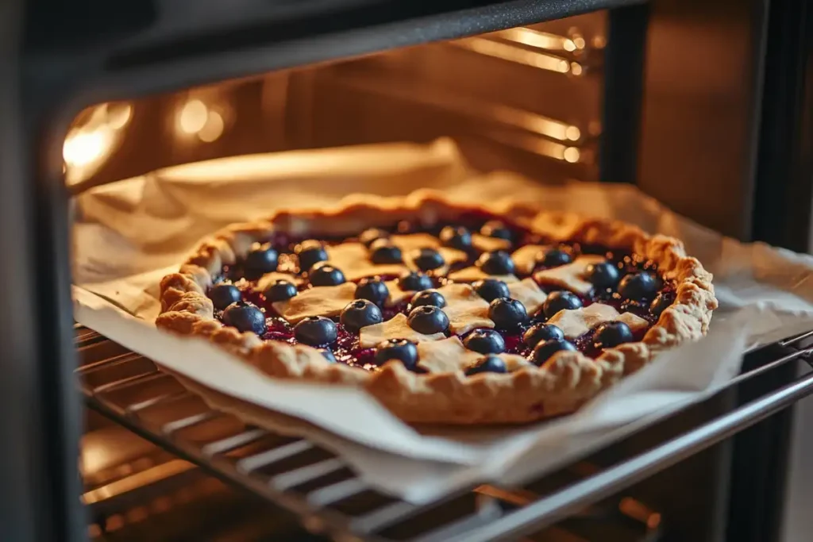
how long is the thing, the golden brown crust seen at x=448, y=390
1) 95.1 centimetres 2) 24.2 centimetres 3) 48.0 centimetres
2)
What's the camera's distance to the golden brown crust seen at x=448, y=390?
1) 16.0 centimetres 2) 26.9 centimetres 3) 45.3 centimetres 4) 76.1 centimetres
4)
